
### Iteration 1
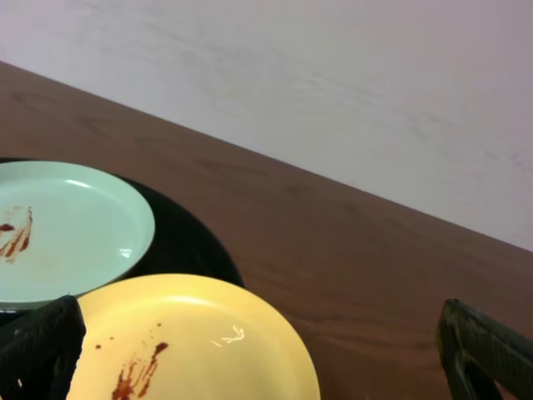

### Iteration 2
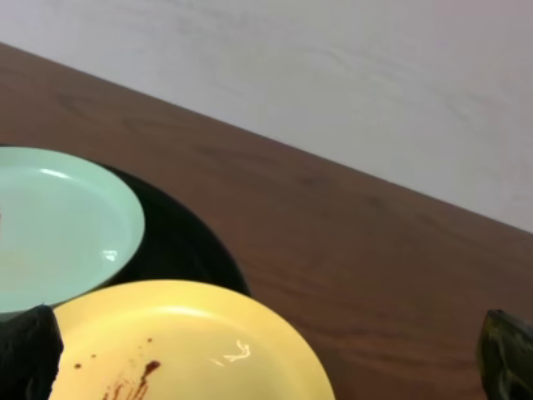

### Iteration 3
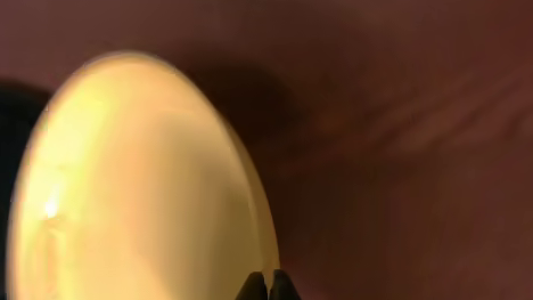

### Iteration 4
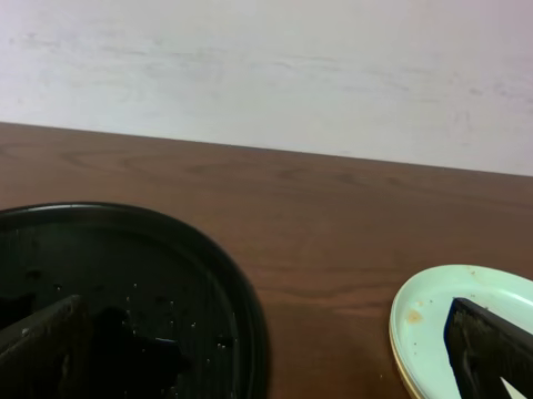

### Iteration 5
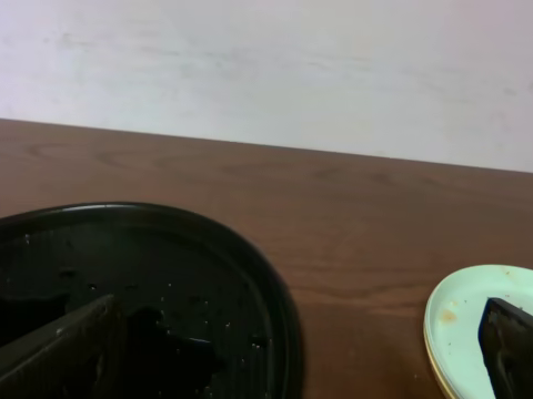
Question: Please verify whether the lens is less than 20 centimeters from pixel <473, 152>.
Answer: No.

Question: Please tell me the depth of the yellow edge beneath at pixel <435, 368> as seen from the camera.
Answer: 24.3 centimeters.

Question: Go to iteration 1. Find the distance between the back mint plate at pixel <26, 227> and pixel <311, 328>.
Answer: 26.4 centimeters.

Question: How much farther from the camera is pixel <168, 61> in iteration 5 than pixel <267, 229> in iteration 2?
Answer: 13.8 centimeters.

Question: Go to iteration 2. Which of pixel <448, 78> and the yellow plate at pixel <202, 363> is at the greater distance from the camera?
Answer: Pixel <448, 78>.

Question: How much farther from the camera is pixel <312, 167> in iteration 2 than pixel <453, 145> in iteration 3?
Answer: 29.6 centimeters.

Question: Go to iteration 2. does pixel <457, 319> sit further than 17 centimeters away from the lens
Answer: Yes.

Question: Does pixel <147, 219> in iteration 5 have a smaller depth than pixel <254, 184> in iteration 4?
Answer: Yes.

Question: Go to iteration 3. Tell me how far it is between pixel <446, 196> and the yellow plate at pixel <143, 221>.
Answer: 22.8 centimeters.

